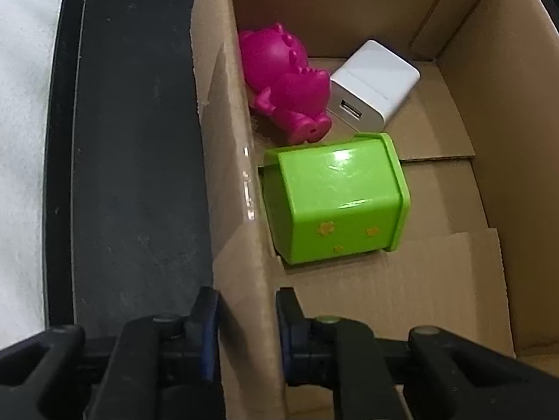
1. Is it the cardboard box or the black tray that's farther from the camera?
black tray
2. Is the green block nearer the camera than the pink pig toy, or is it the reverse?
green block
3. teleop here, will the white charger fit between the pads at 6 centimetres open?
yes
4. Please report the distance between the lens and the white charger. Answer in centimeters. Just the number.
22.8
